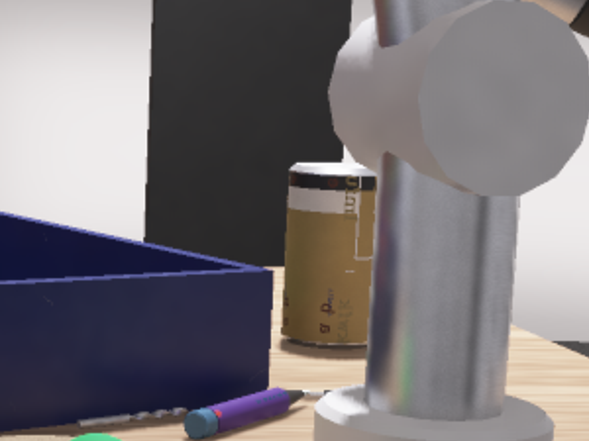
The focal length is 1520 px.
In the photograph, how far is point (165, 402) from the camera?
2.639 ft

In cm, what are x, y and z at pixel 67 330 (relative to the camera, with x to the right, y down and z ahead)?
(-11.5, 5.6, 76.2)

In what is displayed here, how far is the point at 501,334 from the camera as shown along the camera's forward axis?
680 millimetres

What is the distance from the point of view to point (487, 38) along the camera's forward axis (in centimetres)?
64.0

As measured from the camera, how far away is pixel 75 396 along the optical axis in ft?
2.523

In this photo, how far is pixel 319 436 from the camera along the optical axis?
0.687 metres

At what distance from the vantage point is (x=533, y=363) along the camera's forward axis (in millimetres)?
1013

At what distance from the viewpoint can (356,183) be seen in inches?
39.82

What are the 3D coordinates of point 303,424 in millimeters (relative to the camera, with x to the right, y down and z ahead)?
(5, 108, 800)

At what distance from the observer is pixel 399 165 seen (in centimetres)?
67.0

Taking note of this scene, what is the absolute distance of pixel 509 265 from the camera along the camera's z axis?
0.679 m
